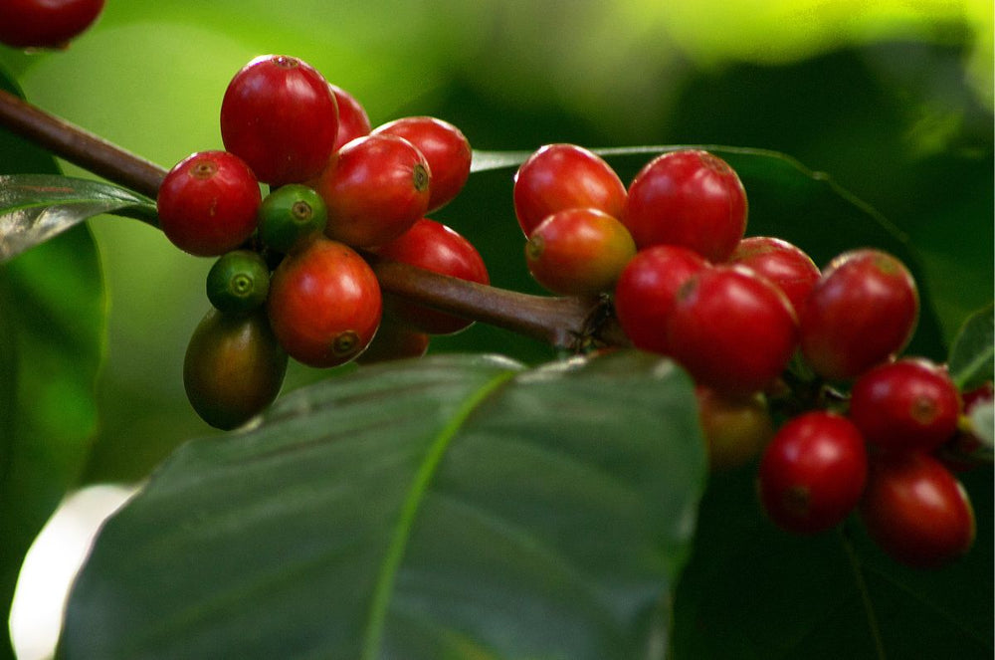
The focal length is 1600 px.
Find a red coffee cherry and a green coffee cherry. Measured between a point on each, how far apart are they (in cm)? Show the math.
Red coffee cherry: pixel (858, 314), depth ≈ 17.0 cm
Green coffee cherry: pixel (233, 367), depth ≈ 20.3 cm
Difference in the image plane ≈ 7.2 cm
Depth difference = 20.3 − 17.0 = 3.3 cm
Straight-line distance = √(difference in the image plane² + depth difference²) = √(7.2² + 3.3²) = 7.9 cm
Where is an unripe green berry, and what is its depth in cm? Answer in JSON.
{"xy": [291, 216], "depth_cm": 19.7}
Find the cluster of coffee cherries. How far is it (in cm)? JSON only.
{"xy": [764, 339], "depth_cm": 17.0}
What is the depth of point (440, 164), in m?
0.217
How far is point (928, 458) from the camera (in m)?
0.174
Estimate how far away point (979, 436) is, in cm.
17.1
